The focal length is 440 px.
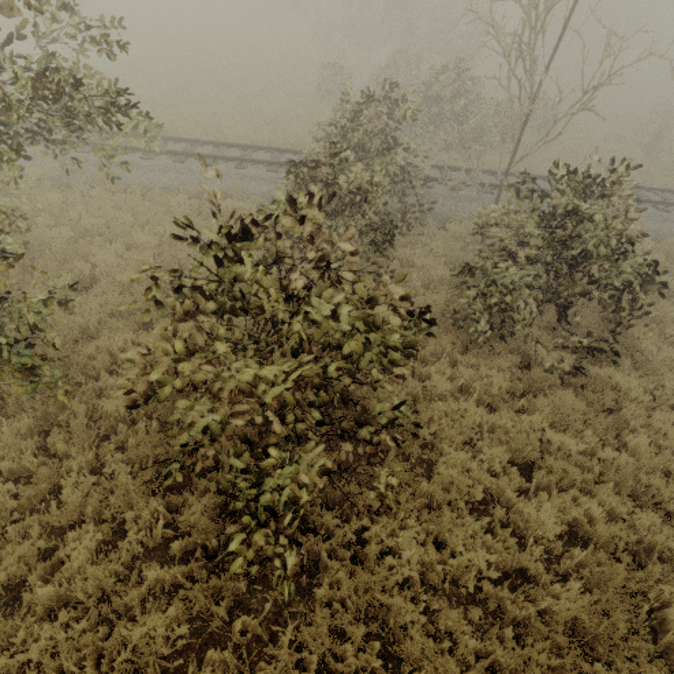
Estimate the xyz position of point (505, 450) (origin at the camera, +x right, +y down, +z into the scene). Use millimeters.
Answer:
(2576, 1770, 6803)

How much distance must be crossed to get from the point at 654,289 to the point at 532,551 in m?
5.01

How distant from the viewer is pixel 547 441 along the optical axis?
7263 mm

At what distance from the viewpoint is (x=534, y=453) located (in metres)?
6.68

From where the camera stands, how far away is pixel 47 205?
11.0m

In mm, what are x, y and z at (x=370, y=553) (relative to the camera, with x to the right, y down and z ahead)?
(384, 2566, 5074)

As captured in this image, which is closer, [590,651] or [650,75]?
[590,651]

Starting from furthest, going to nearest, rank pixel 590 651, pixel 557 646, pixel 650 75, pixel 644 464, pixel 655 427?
pixel 650 75, pixel 655 427, pixel 644 464, pixel 590 651, pixel 557 646

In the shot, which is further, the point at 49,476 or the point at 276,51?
the point at 276,51

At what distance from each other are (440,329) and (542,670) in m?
5.80

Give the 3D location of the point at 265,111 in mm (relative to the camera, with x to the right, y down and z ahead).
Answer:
(-3630, -11173, 22106)

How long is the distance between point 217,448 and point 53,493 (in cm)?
298

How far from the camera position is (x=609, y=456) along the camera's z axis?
672cm

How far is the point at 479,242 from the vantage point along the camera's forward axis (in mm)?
12827

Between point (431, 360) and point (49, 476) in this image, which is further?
point (431, 360)

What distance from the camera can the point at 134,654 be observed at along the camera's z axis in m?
3.83

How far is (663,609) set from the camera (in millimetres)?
5327

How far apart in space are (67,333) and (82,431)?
2680mm

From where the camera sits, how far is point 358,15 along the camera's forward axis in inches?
1312

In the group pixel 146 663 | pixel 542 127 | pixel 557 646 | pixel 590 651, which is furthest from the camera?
pixel 542 127

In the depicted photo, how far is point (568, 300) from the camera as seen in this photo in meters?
7.58
